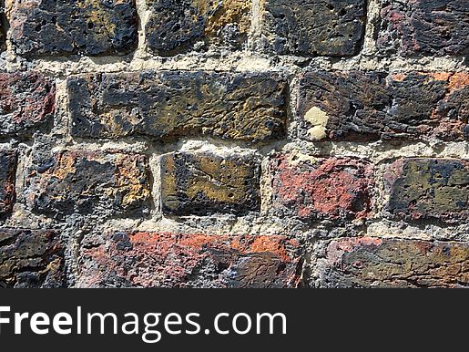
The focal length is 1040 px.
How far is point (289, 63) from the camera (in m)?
1.024
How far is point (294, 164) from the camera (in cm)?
102.7
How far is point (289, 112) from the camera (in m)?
1.026
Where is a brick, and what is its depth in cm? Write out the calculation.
Position in the image: (188, 261)
Edges: (78, 259), (299, 263)
Span in the image = sqrt((299 - 78)^2 + (263 - 259)^2) = 221 px
Real span ≈ 22.0 cm
Distance from the camera = focal length * real span / span in the image = 1040 * 22.0 / 221 = 103.5 cm
